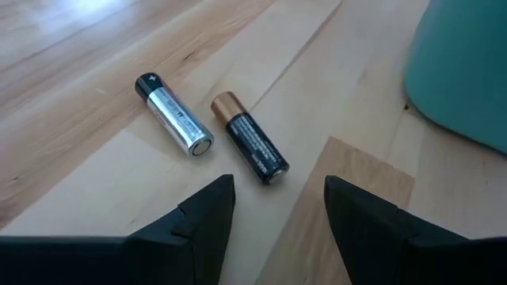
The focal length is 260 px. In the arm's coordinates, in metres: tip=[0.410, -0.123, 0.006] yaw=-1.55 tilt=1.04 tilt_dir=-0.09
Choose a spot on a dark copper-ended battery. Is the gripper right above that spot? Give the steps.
Dark copper-ended battery: at (259, 151)
Spot straight below the gripper: (278, 193)
Offset right in the picture ≈ -0.011 m
Offset up in the picture ≈ 0.013 m
Picture right, in the arm's axes = (cos(yaw), sin(yaw)) = (cos(-1.55), sin(-1.55)) = (0.021, -1.000)
Picture up, in the arm's axes = (-sin(yaw), cos(yaw)) = (1.000, 0.021)
Move = offset right * picture right + offset up * picture up = -0.011 * (0.021, -1.000) + 0.013 * (1.000, 0.021) = (0.013, 0.011) m
Target = tip + move = (0.410, -0.123) + (0.013, 0.011) = (0.423, -0.112) m
Length of the move = sqrt(0.013^2 + 0.011^2) = 0.017 m
Lined up (within 0.02 m)? 0.017 < 0.02, so yes
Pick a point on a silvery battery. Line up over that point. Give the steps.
Silvery battery: at (191, 134)
Spot straight below the gripper: (278, 193)
Offset right in the picture ≈ -0.041 m
Offset up in the picture ≈ 0.020 m
Picture right, in the arm's axes = (cos(yaw), sin(yaw)) = (cos(-1.55), sin(-1.55)) = (0.021, -1.000)
Picture up, in the arm's axes = (-sin(yaw), cos(yaw)) = (1.000, 0.021)
Move = offset right * picture right + offset up * picture up = -0.041 * (0.021, -1.000) + 0.020 * (1.000, 0.021) = (0.019, 0.041) m
Target = tip + move = (0.410, -0.123) + (0.019, 0.041) = (0.429, -0.082) m
Length of the move = sqrt(0.019^2 + 0.041^2) = 0.045 m
Lined up before moving (within 0.02 m)? 0.045 >= 0.02, so no
